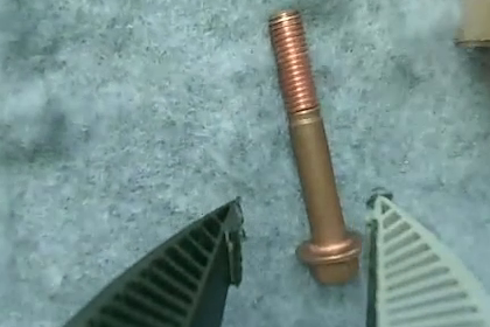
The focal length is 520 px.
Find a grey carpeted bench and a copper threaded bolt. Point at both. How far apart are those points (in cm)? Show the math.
Grey carpeted bench: at (62, 35), depth ≈ 13.6 cm
Copper threaded bolt: at (308, 134), depth ≈ 14.4 cm
Offset in the image plane ≈ 6.9 cm
Depth offset = 14.4 - 13.6 = 0.8 cm
Total distance = sqrt(offset in the image plane^2 + depth offset^2) = sqrt(6.9^2 + 0.8^2) = 6.9 cm
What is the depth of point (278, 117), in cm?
14.9
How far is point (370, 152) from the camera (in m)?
0.156
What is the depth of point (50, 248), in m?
0.143
